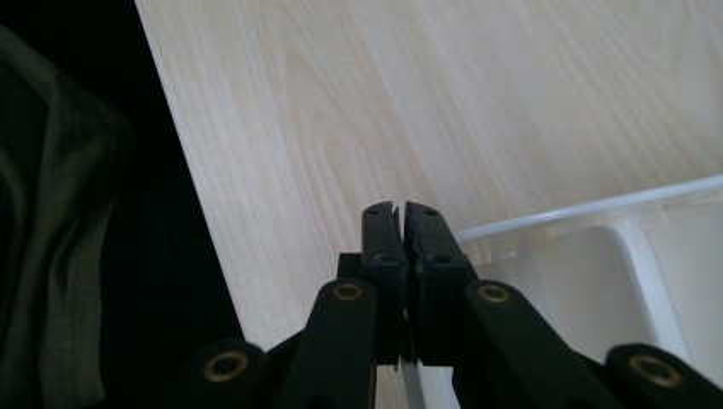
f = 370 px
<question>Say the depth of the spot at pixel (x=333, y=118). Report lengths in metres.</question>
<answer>About 0.183 m</answer>
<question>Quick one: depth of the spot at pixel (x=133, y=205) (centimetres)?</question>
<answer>About 28.3 cm</answer>
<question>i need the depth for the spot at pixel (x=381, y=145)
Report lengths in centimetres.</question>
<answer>About 17.9 cm</answer>
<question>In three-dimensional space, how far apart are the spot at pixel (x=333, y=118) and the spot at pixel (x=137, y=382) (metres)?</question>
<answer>About 0.226 m</answer>
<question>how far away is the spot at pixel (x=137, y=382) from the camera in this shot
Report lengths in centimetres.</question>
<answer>About 25.1 cm</answer>
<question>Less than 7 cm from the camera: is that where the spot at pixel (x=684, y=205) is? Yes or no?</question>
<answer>No</answer>
